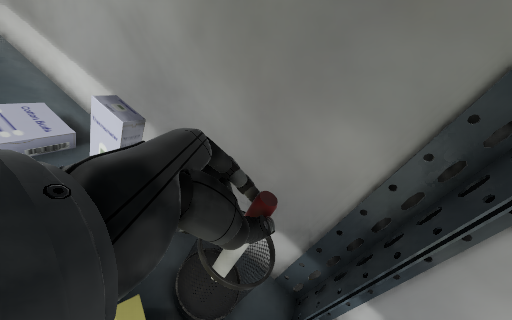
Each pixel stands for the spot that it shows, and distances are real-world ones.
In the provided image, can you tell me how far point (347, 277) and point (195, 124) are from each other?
0.863ft

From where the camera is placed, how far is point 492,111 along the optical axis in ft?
0.453

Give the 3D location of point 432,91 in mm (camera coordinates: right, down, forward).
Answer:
(140, -54, 153)

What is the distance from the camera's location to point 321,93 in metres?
0.188

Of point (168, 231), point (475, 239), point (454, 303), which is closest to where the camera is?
point (168, 231)

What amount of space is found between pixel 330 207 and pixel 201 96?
21.1cm

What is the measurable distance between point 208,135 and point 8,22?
555 millimetres

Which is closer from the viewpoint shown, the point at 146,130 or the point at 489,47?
the point at 489,47

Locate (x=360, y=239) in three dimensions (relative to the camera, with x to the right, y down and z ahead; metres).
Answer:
(0.117, 0.089, 0.215)

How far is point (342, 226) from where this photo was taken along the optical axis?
21.4cm

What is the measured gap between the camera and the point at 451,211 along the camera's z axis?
0.487 ft

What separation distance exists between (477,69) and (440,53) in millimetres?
26

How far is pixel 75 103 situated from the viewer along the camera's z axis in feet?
1.235

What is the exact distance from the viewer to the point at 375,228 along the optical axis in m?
0.204

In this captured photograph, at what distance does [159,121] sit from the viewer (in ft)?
0.984

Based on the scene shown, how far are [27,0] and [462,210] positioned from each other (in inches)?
27.62

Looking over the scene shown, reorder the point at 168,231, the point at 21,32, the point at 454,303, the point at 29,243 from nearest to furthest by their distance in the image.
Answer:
the point at 29,243, the point at 168,231, the point at 454,303, the point at 21,32

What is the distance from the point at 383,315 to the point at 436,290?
7.1 cm

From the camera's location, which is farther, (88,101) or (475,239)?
(88,101)

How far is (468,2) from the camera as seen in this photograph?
0.131m

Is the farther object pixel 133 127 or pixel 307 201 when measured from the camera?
pixel 307 201

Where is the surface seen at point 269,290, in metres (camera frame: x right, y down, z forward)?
(0.019, 0.183, 0.269)

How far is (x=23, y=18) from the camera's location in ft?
1.254
